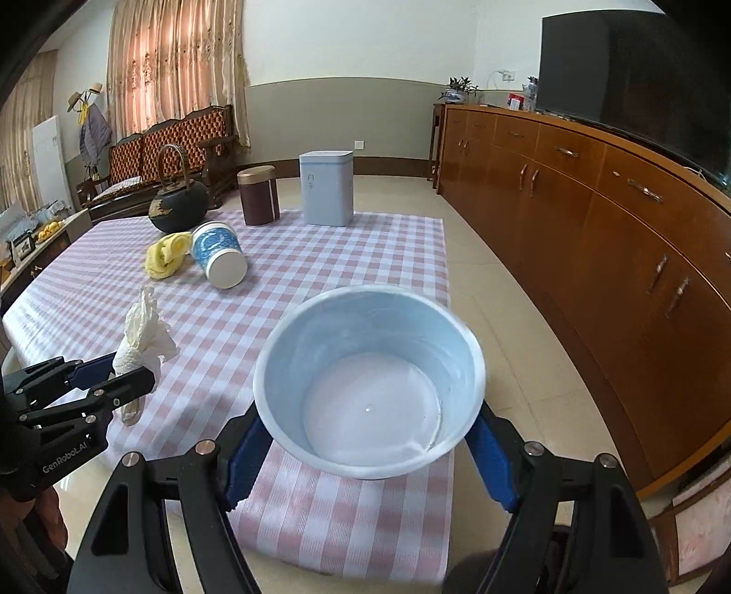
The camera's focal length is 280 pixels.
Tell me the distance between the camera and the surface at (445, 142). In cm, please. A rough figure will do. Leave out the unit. 184
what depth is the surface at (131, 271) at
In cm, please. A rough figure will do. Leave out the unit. 38
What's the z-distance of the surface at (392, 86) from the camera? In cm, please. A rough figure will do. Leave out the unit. 197
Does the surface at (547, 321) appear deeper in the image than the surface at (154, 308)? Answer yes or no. Yes.
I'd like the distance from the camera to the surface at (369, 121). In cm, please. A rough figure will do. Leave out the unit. 218
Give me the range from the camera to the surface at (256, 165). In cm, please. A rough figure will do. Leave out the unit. 234
